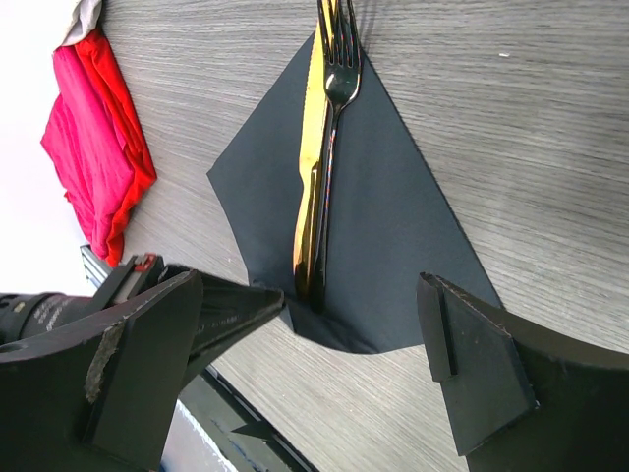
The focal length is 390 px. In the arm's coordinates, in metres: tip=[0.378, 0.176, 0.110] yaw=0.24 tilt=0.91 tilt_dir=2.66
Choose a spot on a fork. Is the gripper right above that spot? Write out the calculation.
Fork: at (339, 59)
Going straight down, the gripper lands at: (428, 229)
Error right in the image ≈ -0.060 m
Error up in the image ≈ 0.090 m
Image right, in the arm's axes = (cos(yaw), sin(yaw)) = (cos(0.24), sin(0.24)) = (0.971, 0.238)
Image up, in the arm's axes = (-sin(yaw), cos(yaw)) = (-0.238, 0.971)
Move = error right × image right + error up × image up = -0.060 × (0.971, 0.238) + 0.090 × (-0.238, 0.971) = (-0.080, 0.073) m
Goal = tip + move = (0.378, 0.176) + (-0.080, 0.073) = (0.298, 0.249) m
Length of the move = √((-0.080)² + 0.073²) = 0.108 m
Lined up (within 0.02 m)? 0.108 ≥ 0.02, so no
